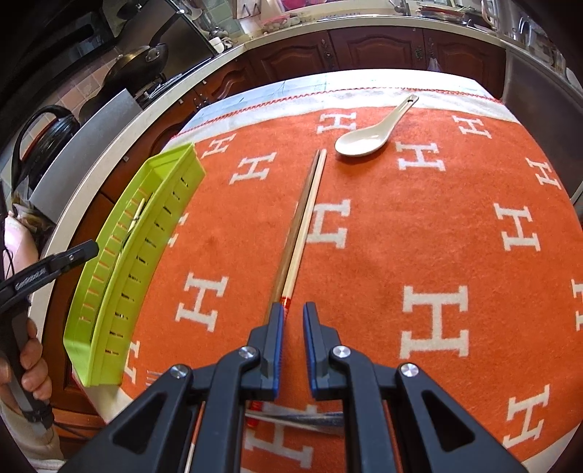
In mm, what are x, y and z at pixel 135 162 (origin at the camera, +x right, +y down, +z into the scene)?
(-352, -200, 381)

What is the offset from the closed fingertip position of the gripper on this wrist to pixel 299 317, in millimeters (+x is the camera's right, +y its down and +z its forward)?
(4, 6, 10)

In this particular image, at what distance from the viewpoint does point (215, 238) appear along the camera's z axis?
19.7cm

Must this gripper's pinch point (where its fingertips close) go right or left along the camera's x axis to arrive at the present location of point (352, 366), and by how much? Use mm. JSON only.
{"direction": "right", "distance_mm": 20}

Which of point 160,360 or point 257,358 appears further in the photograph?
point 160,360

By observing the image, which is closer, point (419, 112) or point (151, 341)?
point (151, 341)

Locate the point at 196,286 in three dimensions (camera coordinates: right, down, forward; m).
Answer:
(-0.082, 0.031, 0.178)

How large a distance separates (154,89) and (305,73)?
602 mm

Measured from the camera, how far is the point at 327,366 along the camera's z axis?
75mm

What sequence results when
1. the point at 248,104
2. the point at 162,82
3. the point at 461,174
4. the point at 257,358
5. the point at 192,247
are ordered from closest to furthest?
1. the point at 257,358
2. the point at 461,174
3. the point at 192,247
4. the point at 248,104
5. the point at 162,82

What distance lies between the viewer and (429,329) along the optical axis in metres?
0.108

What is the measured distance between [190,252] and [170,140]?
1.183ft

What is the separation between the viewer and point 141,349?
16.4 cm

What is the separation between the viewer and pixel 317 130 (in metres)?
0.233

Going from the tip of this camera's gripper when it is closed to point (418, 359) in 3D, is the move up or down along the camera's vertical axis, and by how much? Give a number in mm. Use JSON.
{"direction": "down", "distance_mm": 26}

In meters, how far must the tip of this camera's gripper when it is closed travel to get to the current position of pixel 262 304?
0.031

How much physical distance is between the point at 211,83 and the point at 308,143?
1.971 ft

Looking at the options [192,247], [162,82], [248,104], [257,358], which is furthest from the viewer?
[162,82]

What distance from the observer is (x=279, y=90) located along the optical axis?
14.05 inches

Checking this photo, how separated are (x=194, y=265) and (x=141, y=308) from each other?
3.18 inches

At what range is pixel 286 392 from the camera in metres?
0.116

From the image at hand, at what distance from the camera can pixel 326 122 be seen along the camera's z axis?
0.236 m

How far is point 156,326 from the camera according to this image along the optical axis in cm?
17.1

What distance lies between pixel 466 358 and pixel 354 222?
124 mm

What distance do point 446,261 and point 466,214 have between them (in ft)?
0.157

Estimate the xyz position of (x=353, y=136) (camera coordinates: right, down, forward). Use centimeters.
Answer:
(6.2, -11.5, 19.7)

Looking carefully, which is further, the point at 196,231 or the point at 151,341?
the point at 196,231
